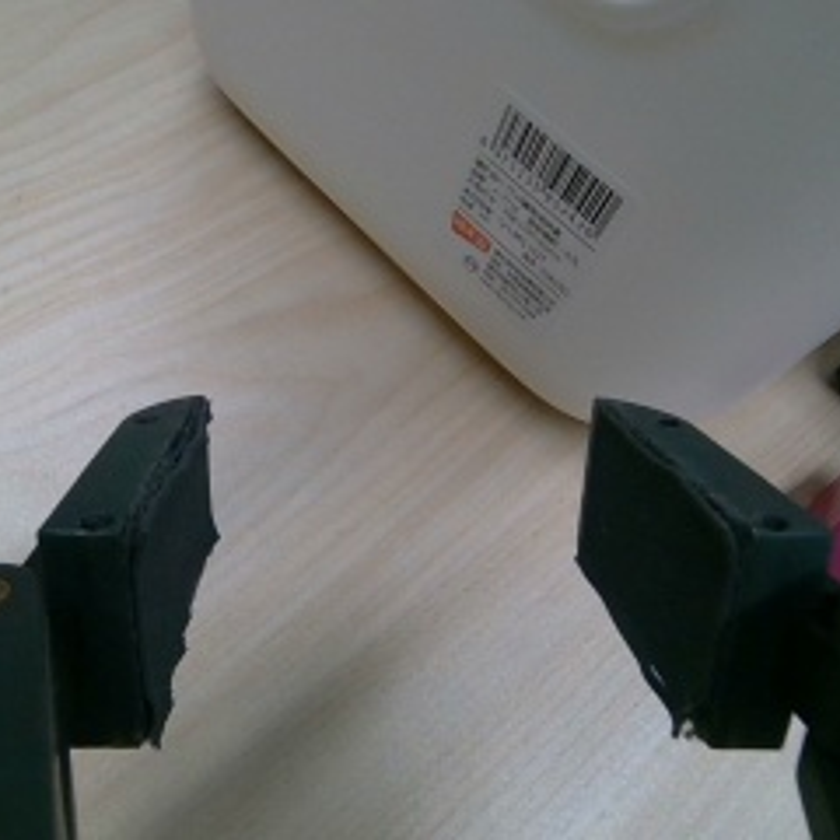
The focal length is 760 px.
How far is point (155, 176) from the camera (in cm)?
18.8
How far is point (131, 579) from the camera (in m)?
0.070
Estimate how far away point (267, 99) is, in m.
0.175
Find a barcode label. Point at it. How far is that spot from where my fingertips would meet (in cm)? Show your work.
Where the fingertips would meet: at (400, 470), depth ≈ 11.4 cm
Barcode label: at (589, 201), depth ≈ 11.9 cm
Forward = object depth − fingertip depth = 11.9 − 11.4 = 0.5 cm
Right of the fingertips ≈ 3.0 cm
Down from the fingertips ≈ -4.2 cm
Distance = √(forward² + right² + down²) = √(0.5² + 3.0² + (-4.2)²) = 5.2 cm
